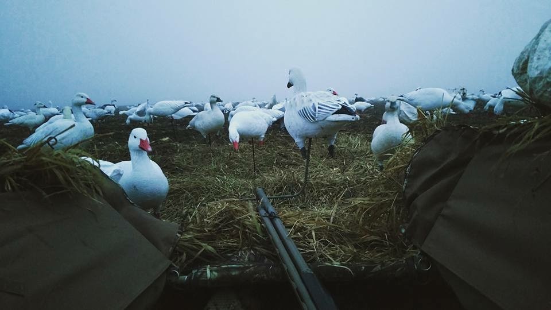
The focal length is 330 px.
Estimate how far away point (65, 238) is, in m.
0.999
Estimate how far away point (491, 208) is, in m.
1.025
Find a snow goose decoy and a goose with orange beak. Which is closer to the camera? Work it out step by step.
Snow goose decoy: at (314, 113), depth ≈ 210.5 cm
Goose with orange beak: at (142, 174), depth ≈ 171.4 cm
Depths: 171.4 < 210.5
Closer: goose with orange beak
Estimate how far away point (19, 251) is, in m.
0.925
